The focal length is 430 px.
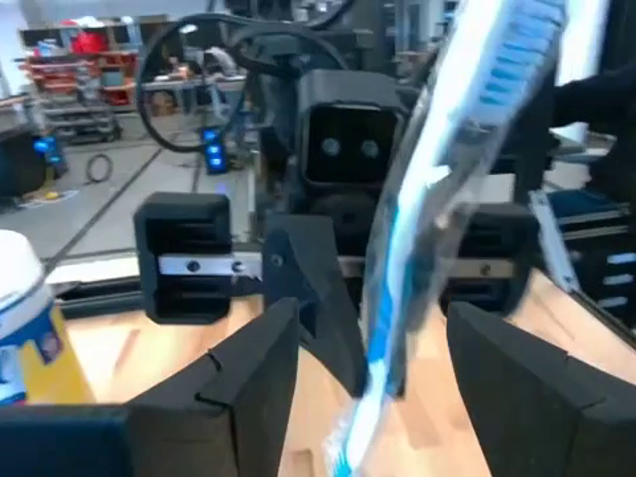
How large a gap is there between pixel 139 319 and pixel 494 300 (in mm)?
557

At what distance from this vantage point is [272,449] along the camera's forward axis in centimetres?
8.2

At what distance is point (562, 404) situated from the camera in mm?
59

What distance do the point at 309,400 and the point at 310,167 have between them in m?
0.34

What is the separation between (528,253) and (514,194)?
1.500 ft

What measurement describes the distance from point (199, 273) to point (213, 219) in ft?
0.09

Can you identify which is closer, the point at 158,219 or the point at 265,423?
the point at 265,423

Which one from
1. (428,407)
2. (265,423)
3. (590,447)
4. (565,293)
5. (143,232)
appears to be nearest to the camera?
(590,447)

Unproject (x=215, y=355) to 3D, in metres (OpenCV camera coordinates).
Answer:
(-0.017, 0.020, 0.074)

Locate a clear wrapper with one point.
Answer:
(437, 199)

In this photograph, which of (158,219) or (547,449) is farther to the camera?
(158,219)

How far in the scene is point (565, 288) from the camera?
2.059ft

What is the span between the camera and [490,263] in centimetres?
21.9

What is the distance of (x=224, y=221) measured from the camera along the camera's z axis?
0.694ft

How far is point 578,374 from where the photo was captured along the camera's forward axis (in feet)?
0.21

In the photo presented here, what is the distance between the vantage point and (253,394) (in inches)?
2.71

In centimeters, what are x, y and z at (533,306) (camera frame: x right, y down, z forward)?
(31.1, 9.9, 60.5)

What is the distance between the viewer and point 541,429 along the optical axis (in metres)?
0.07
